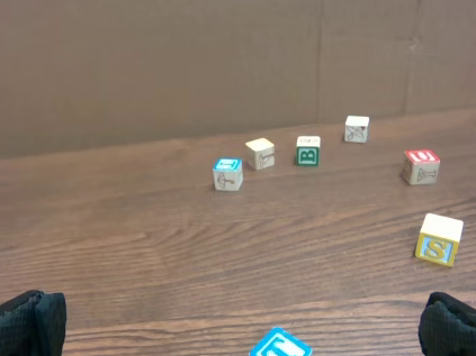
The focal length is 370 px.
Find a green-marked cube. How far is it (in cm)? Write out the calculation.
Location: (307, 142)
Edge pixels: (308, 136), (308, 165)
Apparent size = 165 - 136 = 29 px
Actual size ≈ 4.0 cm
Distance from the camera = focal length * actual size / apparent size = 370 * 4.0 / 29 = 51.0 cm
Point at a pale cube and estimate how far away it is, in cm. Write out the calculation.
Location: (420, 171)
Edge pixels: (420, 149), (420, 184)
Apparent size = 184 - 149 = 35 px
Actual size ≈ 4.1 cm
Distance from the camera = focal length * actual size / apparent size = 370 * 4.1 / 35 = 43.3 cm
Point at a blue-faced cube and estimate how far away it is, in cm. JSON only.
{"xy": [279, 355], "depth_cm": 22.8}
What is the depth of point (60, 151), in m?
0.68
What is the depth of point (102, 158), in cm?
59.0
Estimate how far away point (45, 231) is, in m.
0.43
